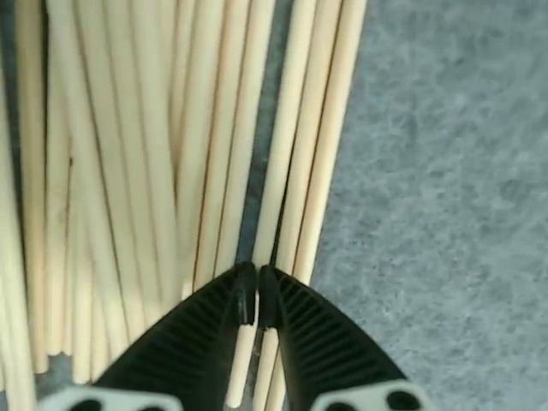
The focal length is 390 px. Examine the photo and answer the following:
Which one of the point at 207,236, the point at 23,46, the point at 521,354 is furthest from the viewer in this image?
the point at 521,354

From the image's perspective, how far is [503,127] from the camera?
0.324ft

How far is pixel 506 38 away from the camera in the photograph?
9.0 centimetres

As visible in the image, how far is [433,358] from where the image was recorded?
0.131 meters

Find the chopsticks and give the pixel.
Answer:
(172, 128)

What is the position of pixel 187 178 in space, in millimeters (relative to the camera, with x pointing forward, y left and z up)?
(102, 26, 7)

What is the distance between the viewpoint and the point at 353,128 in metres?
0.096

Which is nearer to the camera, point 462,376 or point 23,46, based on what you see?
point 23,46

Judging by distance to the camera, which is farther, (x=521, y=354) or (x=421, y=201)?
(x=521, y=354)

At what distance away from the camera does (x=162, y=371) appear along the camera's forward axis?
8.4 cm

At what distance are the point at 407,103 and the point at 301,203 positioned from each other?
0.120 ft

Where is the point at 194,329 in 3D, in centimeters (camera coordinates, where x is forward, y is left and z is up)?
(9.5, 2.2, -3.0)

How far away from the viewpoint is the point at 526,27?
0.089 m

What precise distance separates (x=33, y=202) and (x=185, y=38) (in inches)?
2.25

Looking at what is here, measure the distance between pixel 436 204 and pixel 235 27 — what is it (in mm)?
69

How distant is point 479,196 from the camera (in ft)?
0.349

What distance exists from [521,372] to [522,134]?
8.9 centimetres

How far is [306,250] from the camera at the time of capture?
0.360ft
